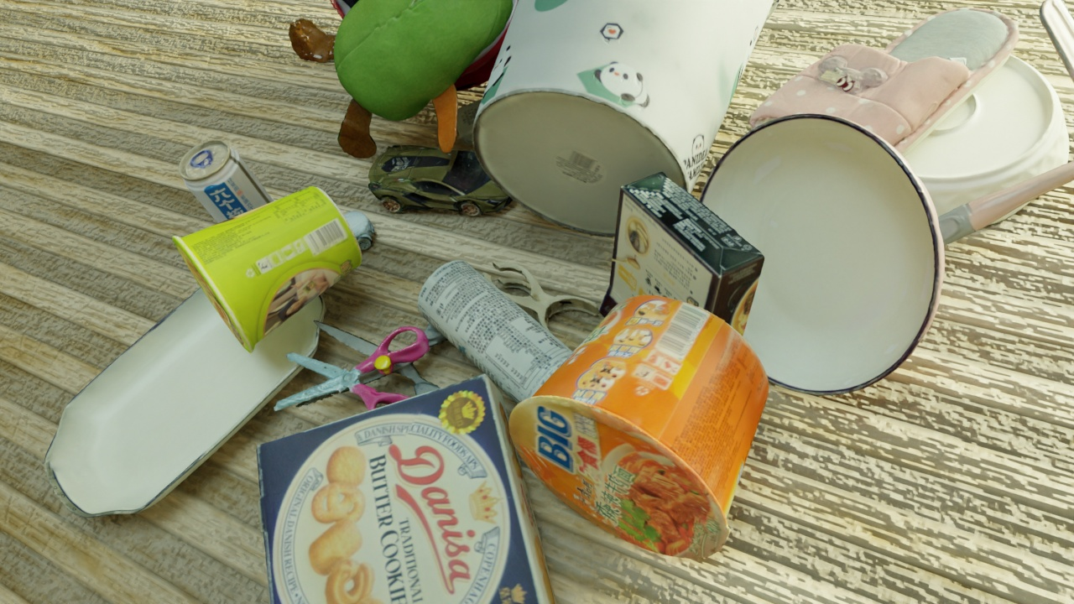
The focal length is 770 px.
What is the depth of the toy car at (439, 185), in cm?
75.7
